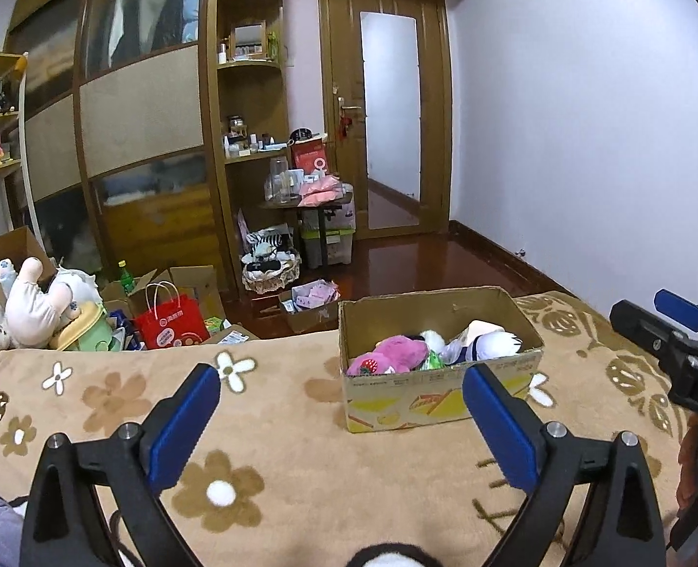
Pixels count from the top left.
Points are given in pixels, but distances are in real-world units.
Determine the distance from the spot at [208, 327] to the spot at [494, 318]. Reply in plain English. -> Straight-line distance, the spot at [208, 327] to the spot at [494, 318]: 96.6 cm.
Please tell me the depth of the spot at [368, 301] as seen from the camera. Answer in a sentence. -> Looking through the camera, the spot at [368, 301] is about 41.0 cm away.
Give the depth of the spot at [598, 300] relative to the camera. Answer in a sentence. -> Relative to the camera, the spot at [598, 300] sits at a depth of 103.3 cm.
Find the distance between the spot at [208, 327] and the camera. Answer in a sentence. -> The estimated depth of the spot at [208, 327] from the camera is 102.6 cm.
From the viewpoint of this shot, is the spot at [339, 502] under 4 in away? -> No
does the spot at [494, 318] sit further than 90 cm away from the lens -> No
